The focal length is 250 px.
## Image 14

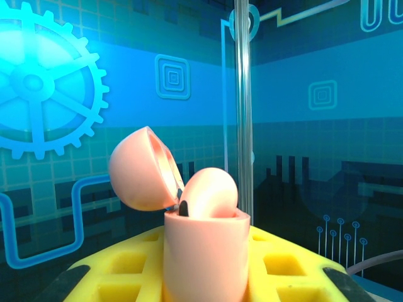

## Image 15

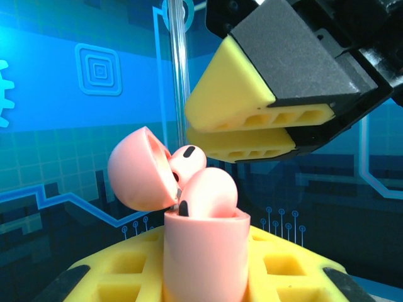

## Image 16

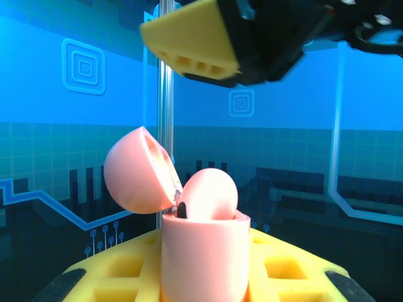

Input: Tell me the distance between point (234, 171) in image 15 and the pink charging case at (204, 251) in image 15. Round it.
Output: 70cm
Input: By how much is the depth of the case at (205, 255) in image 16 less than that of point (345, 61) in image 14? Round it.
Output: 57cm
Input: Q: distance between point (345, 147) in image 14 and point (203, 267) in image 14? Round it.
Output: 70cm
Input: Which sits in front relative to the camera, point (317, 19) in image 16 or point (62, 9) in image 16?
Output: point (317, 19) in image 16
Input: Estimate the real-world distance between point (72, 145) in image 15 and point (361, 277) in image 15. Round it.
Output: 74cm
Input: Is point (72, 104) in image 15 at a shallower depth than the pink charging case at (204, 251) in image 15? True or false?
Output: false
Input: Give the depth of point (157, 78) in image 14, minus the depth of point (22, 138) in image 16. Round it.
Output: 16cm
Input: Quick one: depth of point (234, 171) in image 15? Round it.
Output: 75cm
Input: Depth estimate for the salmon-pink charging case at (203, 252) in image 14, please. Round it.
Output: 5cm
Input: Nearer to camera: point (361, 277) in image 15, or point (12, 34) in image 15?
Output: point (12, 34) in image 15
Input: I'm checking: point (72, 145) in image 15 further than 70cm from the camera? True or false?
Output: false
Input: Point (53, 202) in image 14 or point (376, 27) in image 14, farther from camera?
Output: point (376, 27) in image 14
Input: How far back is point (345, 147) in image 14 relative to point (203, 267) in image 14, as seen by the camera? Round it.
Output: 59cm
